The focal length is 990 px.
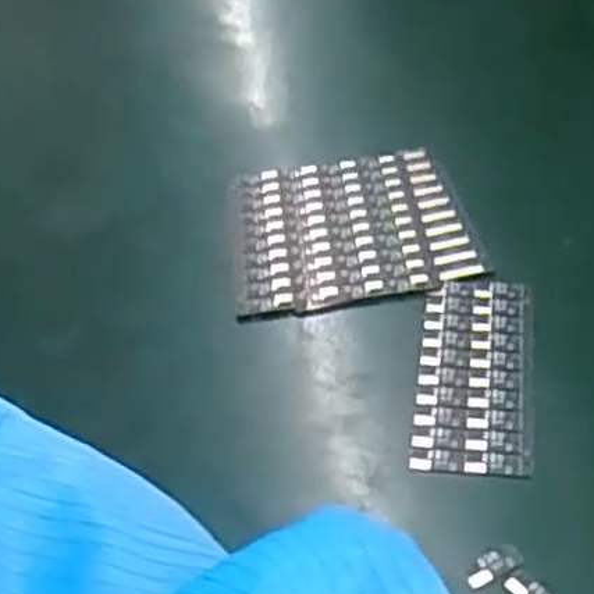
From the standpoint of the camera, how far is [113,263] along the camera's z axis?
45.7 centimetres

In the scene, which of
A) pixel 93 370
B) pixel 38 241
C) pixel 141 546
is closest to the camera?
pixel 141 546

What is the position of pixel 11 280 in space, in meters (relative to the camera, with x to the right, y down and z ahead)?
(-0.130, -0.008, 0.463)

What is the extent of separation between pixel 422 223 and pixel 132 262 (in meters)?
0.133

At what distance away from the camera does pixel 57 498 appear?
0.279m

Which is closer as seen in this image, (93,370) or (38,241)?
(93,370)

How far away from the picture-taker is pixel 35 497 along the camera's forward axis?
279mm

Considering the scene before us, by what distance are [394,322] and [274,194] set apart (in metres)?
0.098

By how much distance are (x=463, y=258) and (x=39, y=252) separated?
7.76 inches

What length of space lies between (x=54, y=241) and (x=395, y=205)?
0.162m

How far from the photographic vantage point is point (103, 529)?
0.877 feet

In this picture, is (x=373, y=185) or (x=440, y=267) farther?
(x=373, y=185)

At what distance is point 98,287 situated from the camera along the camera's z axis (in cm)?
44.7

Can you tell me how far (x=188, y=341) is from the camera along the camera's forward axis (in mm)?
426

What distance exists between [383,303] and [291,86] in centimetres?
85.7

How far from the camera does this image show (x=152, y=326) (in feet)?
1.398

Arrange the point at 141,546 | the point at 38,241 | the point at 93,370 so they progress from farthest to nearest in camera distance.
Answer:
the point at 38,241
the point at 93,370
the point at 141,546

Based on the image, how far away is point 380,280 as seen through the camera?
16.86 inches

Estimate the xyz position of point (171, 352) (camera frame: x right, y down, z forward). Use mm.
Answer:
(-53, 23, 426)

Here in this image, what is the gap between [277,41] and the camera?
3.894ft

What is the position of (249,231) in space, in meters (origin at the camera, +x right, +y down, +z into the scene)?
(-0.022, -0.031, 0.462)

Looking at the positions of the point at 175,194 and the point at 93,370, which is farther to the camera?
the point at 175,194

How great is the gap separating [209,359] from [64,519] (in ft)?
0.527
